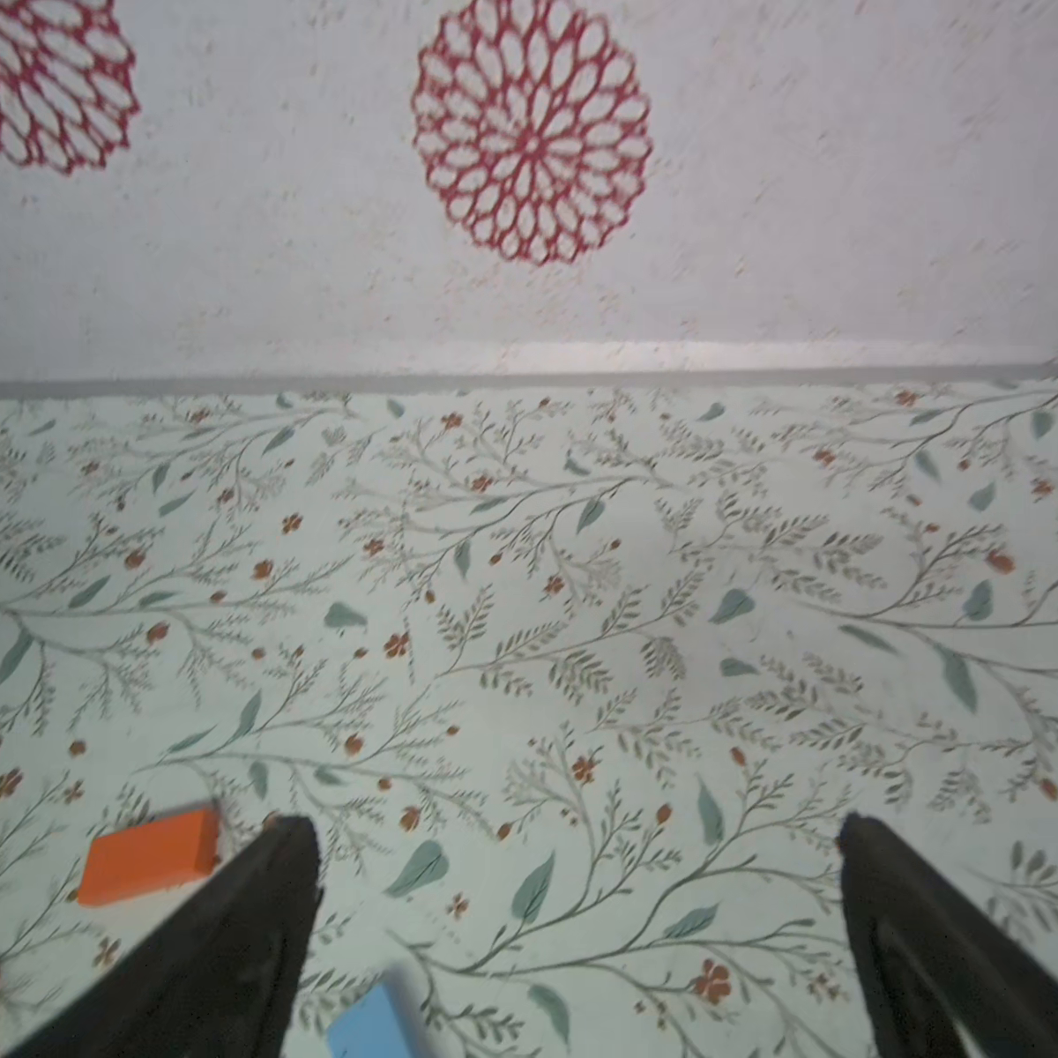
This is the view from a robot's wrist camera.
<question>Test: the orange block at (148, 857) width greater than 6.6 cm? Write 1 for yes and 0 for no.</question>
<answer>0</answer>
<question>checking depth order, the blue block at (371, 1016) or the orange block at (148, 857) nearer the camera?</question>
<answer>The blue block is closer to the camera.</answer>
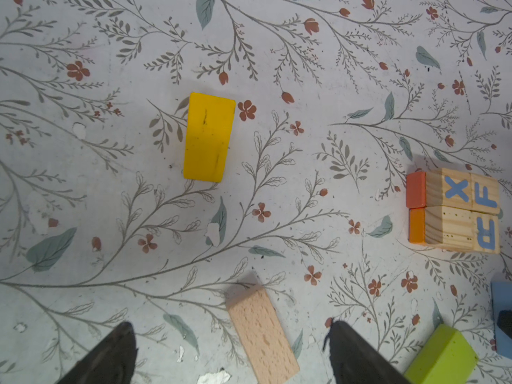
<question>Test: the tan block at (251, 311) width greater than 1 cm? Write 1 for yes and 0 for no.</question>
<answer>1</answer>
<question>checking depth order, the yellow block at (211, 110) or the orange block at (416, 196) nearer the camera?</question>
<answer>The yellow block is closer to the camera.</answer>
